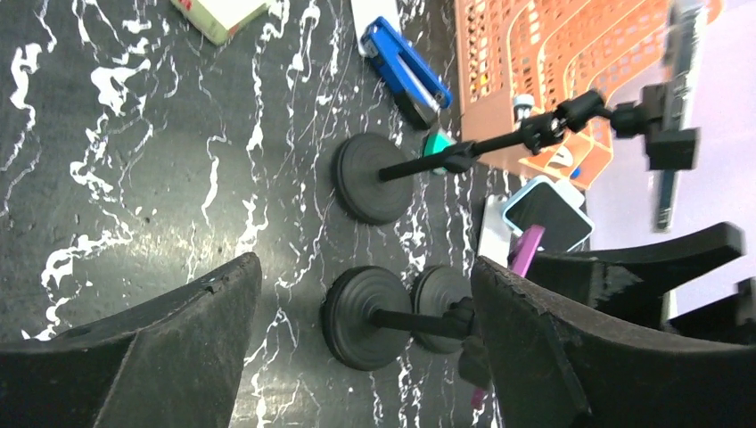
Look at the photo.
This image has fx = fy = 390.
lateral gap to the blue stapler @ x=421, y=93 (cm; use signs: + is right): +6.9
the phone @ x=537, y=207 offset from gripper (L/R) (cm; positive means right): +22.2
the phone @ x=537, y=207 depth value (cm): 50.7
